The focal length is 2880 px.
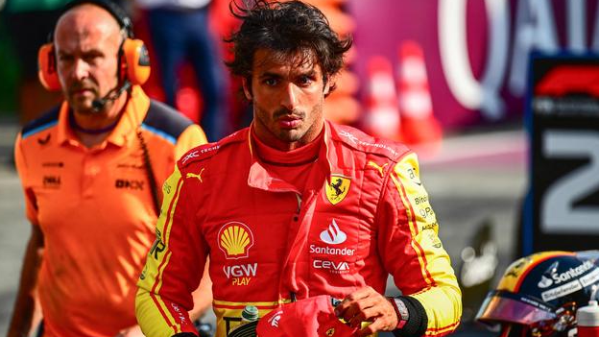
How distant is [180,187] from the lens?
9.40 meters

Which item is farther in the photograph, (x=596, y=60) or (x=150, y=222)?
(x=596, y=60)

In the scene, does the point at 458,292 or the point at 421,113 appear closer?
the point at 458,292

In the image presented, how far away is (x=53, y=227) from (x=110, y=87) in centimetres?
65

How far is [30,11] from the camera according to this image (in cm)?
3192

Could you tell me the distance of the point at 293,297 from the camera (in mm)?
8953

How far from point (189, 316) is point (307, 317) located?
153 centimetres

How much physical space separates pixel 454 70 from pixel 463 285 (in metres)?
18.6

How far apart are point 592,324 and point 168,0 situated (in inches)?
752

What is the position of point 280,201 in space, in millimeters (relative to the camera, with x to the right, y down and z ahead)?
(-59, 103, 9094)

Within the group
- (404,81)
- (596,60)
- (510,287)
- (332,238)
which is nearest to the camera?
(332,238)

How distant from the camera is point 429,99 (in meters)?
36.7

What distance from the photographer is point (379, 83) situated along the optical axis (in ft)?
116

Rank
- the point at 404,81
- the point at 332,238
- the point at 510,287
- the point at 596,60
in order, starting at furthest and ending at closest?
1. the point at 404,81
2. the point at 596,60
3. the point at 510,287
4. the point at 332,238

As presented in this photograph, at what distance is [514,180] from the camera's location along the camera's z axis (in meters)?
32.3

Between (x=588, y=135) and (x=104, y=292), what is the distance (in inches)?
213

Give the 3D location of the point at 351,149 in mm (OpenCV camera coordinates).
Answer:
(168, -62, 9281)

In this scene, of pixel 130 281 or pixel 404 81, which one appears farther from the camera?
pixel 404 81

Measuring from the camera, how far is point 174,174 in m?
9.57

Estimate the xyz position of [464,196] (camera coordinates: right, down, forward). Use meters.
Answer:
(1.72, 0.29, 30.05)

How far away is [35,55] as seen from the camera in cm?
3238

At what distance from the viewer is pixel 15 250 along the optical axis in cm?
2547

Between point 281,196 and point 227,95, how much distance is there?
70.6 ft
